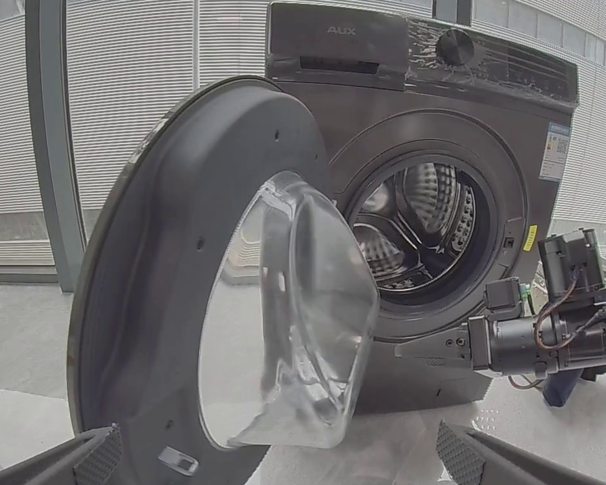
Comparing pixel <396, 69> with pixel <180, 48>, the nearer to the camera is pixel <396, 69>.
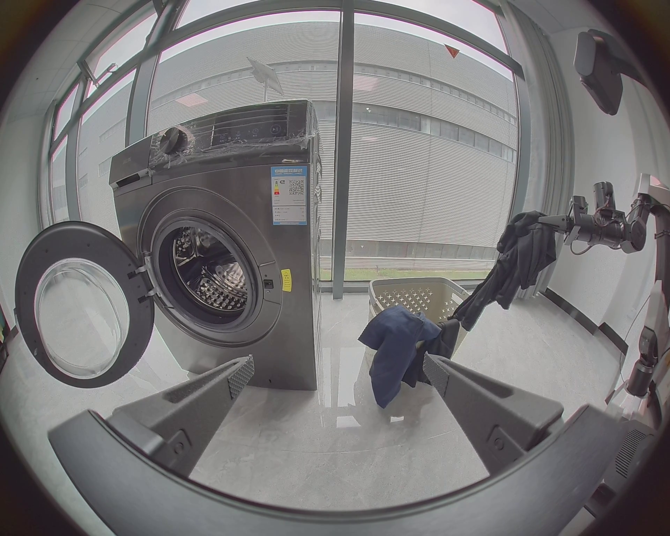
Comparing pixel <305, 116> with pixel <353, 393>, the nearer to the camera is pixel <305, 116>.
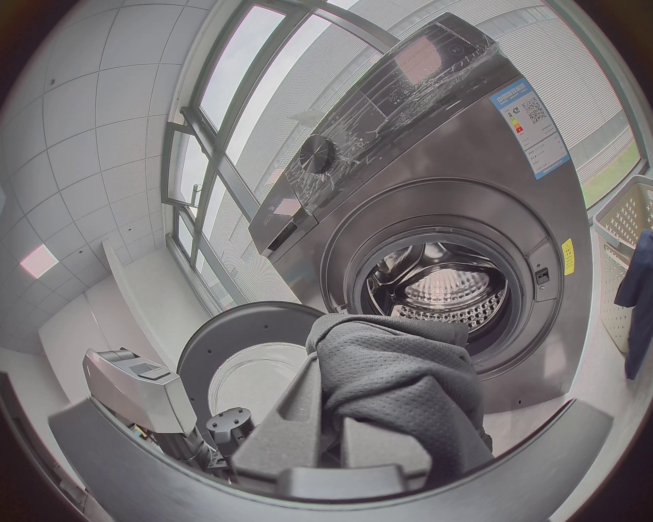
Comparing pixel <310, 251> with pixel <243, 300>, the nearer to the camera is pixel <310, 251>.
